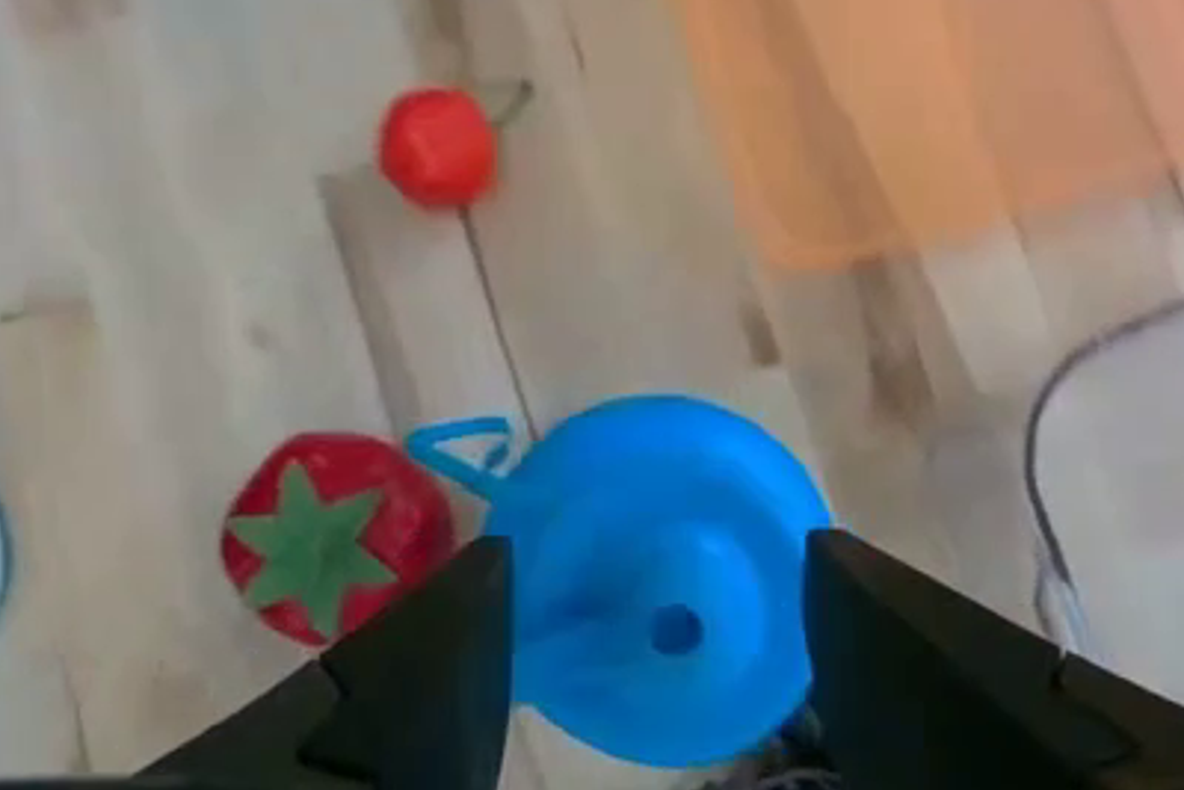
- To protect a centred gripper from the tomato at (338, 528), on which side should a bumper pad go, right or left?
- Left
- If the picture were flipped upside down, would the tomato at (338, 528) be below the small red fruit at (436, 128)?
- No
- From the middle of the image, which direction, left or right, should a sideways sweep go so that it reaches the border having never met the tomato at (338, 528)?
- Right
